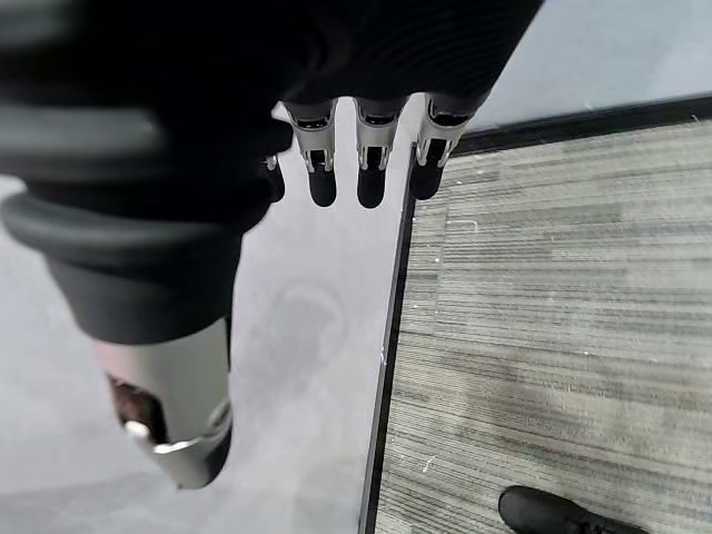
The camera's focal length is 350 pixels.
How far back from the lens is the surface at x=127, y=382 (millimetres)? 71
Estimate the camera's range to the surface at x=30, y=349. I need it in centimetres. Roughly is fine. 23
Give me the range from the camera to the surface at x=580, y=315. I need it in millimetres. 532
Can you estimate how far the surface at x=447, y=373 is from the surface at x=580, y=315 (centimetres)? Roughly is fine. 22
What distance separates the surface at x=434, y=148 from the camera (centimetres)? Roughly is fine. 15
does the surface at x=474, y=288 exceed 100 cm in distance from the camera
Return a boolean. false
